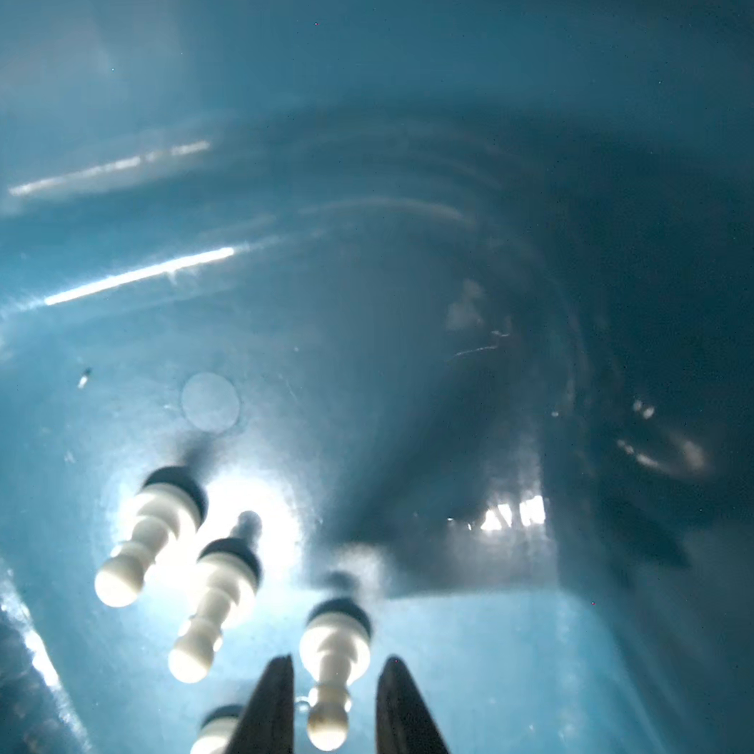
Q: What's the forward offset of the white pawn near 335,646 from the fingertips along the tool axis?
A: 1.3 centimeters
